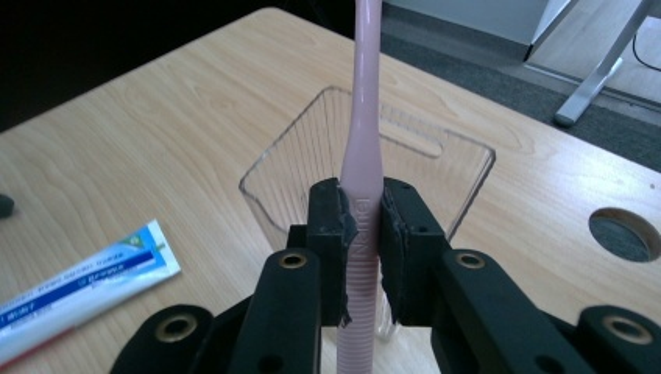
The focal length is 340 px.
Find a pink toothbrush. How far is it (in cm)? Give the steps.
Location: (360, 176)
Edge pixels: (340, 186), (382, 187)
Apparent size = √((382 - 340)² + (187 - 186)²) = 42 px
Physical size ≈ 1.1 cm
Depth = focal length · physical size / apparent size = 340 · 1.1 / 42 = 8.9 cm
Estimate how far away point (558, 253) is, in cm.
25.9
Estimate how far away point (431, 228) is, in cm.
7.7
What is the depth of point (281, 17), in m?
0.527
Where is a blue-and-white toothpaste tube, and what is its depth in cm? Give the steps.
Location: (134, 264)
Edge pixels: (66, 271), (90, 317)
Apparent size = √((90 - 66)² + (317 - 271)²) = 52 px
Physical size ≈ 3.9 cm
Depth = focal length · physical size / apparent size = 340 · 3.9 / 52 = 25.5 cm
